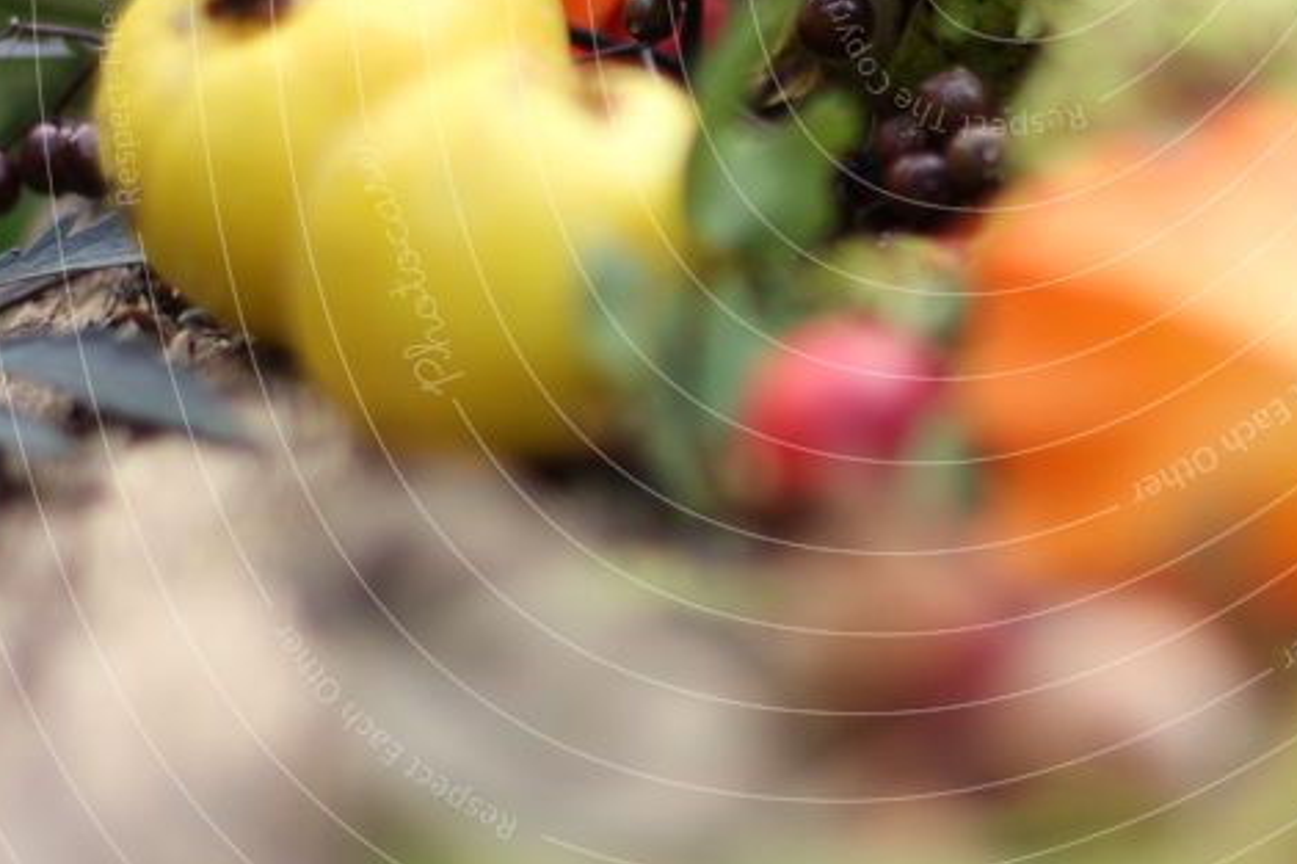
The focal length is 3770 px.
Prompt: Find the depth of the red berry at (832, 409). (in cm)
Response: Approximately 21.9 cm

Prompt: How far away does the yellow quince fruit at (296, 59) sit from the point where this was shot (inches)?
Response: Approximately 9.6 in

